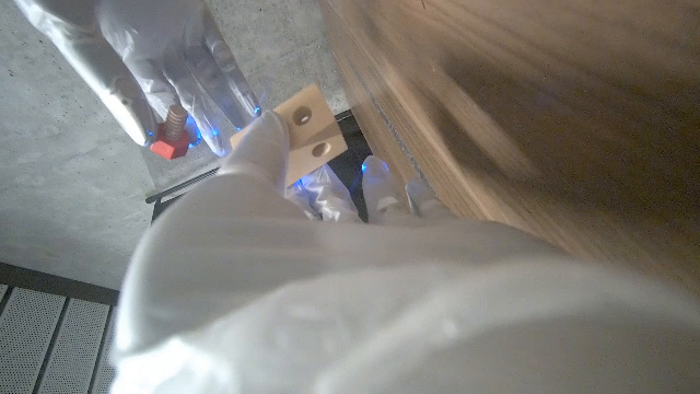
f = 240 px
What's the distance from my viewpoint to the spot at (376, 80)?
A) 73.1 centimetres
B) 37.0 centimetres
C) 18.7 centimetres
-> B
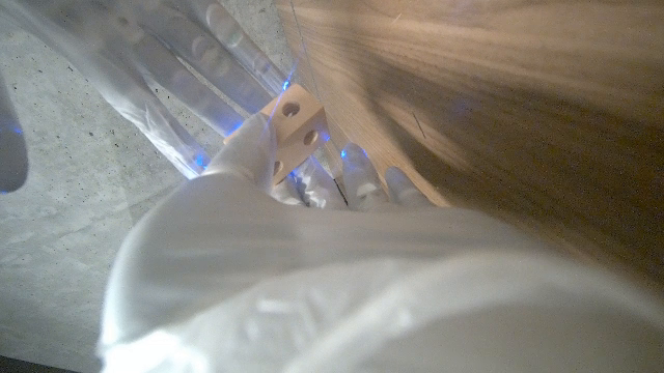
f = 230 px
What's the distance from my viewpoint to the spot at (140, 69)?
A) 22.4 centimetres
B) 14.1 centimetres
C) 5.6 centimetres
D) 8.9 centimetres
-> B
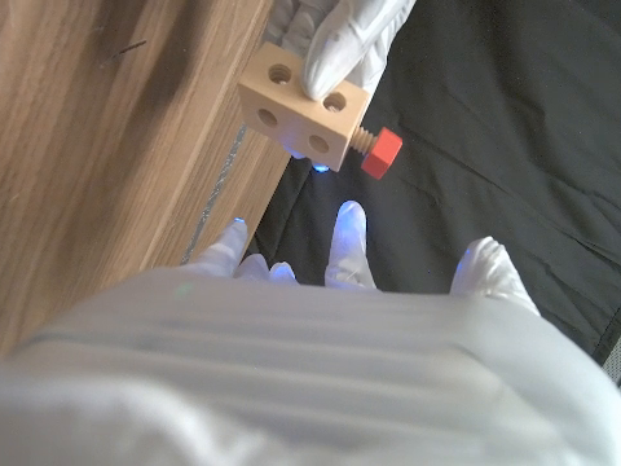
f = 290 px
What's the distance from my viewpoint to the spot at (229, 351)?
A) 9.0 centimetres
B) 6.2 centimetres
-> B
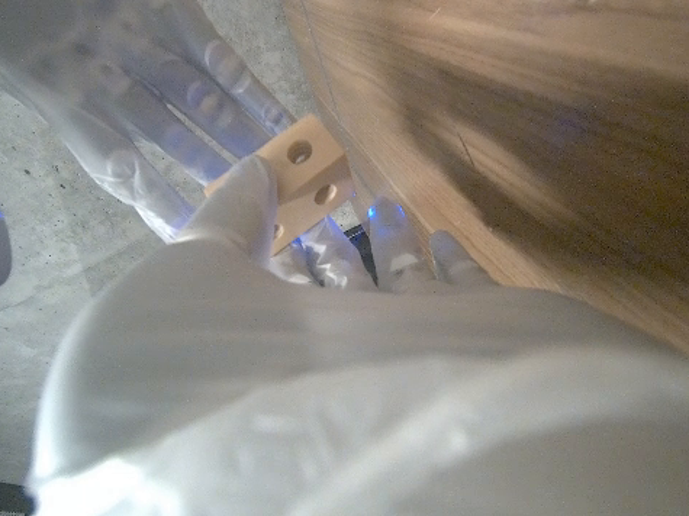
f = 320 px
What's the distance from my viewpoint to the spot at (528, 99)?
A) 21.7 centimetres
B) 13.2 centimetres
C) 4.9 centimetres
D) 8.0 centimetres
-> B
